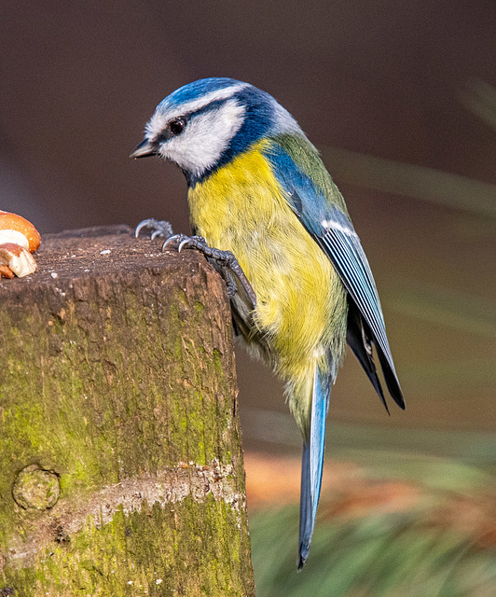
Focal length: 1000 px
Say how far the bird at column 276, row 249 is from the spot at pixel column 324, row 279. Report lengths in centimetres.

1.4 cm.

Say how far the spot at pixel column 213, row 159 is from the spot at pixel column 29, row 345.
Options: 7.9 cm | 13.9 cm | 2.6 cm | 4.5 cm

7.9 cm

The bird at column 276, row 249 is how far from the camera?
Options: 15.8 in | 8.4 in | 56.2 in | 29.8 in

8.4 in

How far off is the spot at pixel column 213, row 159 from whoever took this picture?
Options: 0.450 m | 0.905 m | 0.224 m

0.224 m

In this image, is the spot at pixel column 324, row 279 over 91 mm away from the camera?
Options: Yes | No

Yes

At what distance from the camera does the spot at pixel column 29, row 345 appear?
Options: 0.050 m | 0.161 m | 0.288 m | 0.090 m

0.161 m

